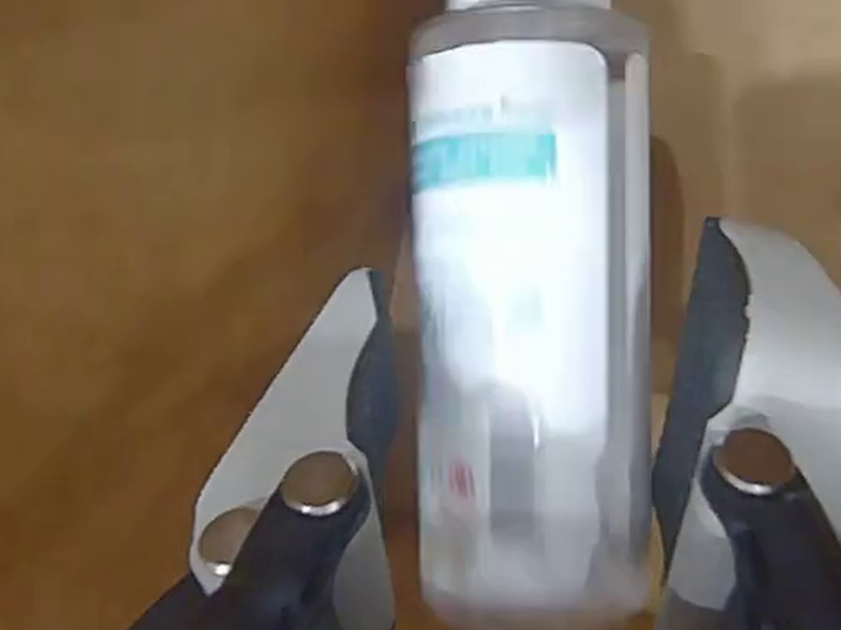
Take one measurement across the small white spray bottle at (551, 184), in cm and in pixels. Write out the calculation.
Actual size ≈ 3.2 cm
Edge pixels: (411, 184), (649, 184)
Size in the image = 649 - 411 = 238 px
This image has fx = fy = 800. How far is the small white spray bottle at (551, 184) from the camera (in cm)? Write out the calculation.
Depth = focal length * actual size / size in the image = 800 * 3.2 / 238 = 10.8 cm
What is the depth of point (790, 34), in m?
0.154
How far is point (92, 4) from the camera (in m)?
0.090
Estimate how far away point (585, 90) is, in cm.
9.9
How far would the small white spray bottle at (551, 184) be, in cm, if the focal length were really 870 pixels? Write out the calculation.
Depth = focal length * actual size / size in the image = 870 * 3.2 / 238 = 11.7 cm
